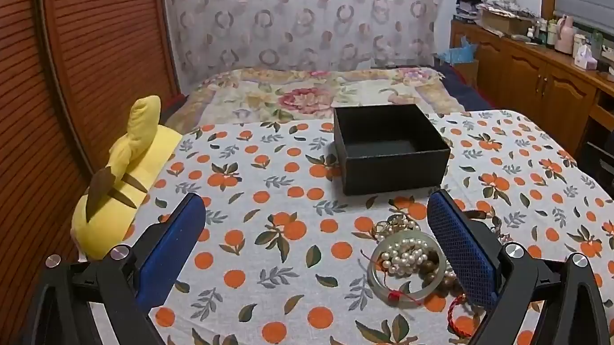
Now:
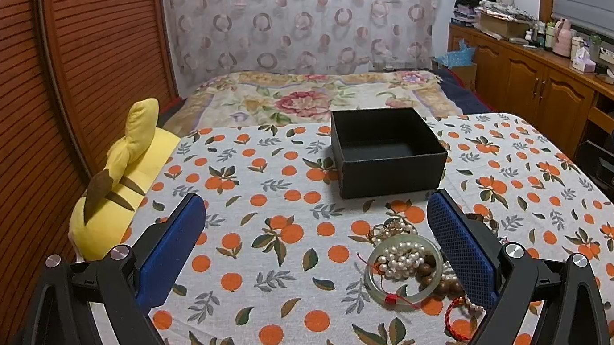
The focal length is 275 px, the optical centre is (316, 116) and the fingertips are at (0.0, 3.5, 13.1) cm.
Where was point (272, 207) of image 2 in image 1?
[275, 203]
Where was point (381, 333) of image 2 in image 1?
[384, 329]
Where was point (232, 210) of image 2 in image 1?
[235, 207]
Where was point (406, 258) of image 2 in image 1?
[409, 255]
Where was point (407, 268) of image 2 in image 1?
[410, 264]
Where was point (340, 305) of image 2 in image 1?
[344, 302]
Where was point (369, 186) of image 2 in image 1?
[372, 183]
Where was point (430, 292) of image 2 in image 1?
[434, 288]
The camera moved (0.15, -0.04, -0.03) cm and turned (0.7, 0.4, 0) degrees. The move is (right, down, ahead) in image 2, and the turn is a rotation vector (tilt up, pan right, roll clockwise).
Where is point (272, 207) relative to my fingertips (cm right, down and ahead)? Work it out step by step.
Same point in image 1: (275, 203)
Lens distortion: small
Corrected for the turn = (275, 203) rotated by (-0.7, -0.4, 0) degrees = (273, 207)
Parallax in x = 273 - 272 = 1 px, too small to triangulate
Estimated depth ~ 30.9 cm
Right of the camera ~ -5.2 cm
Down from the camera ~ 10.7 cm
From the fingertips = (right, down, depth) - fingertips = (-5.2, 10.7, 30.9) - (0.0, 3.5, 13.1) = (-5.2, 7.2, 17.8) cm
Is that point where the fingertips would close? no
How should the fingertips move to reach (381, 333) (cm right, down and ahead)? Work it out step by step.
Same point in image 1: (384, 329)
Lens distortion: too large to triangulate
Estimated depth ~ 16.7 cm
Right of the camera ~ 5.3 cm
Down from the camera ~ 17.6 cm
From the fingertips = (right, down, depth) - fingertips = (5.3, 17.6, 16.7) - (0.0, 3.5, 13.1) = (5.3, 14.1, 3.6) cm
Is that point where the fingertips would close? no
